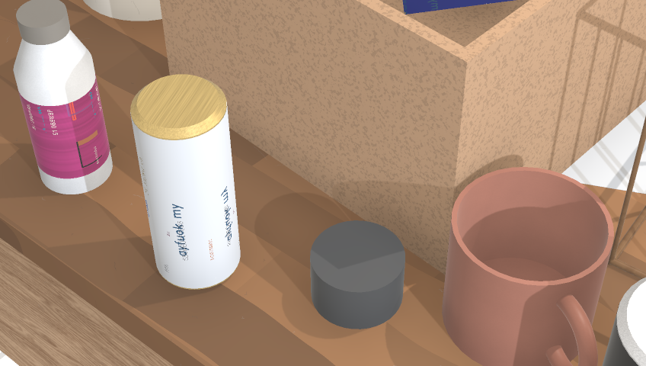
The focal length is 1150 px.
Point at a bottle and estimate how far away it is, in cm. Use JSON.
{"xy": [61, 101], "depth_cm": 71.0}
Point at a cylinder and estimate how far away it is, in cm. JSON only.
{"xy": [357, 274], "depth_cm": 67.1}
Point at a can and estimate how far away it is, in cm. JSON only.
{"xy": [187, 179], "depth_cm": 63.6}
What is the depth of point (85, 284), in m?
0.723
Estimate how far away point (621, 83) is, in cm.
77.5
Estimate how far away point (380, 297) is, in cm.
67.0
